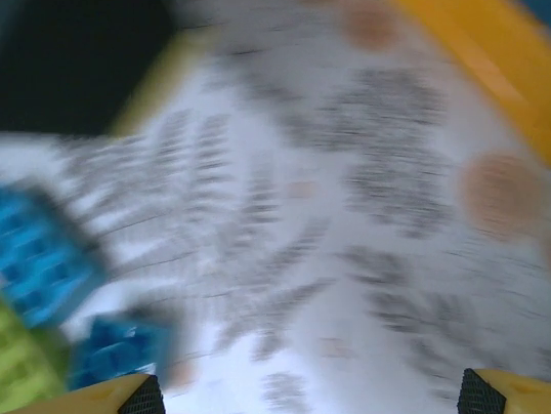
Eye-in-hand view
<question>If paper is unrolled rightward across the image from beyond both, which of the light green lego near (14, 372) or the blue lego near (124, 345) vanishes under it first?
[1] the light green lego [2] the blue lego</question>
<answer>[1] the light green lego</answer>
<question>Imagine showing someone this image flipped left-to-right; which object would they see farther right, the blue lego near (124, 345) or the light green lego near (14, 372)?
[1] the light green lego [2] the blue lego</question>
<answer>[1] the light green lego</answer>
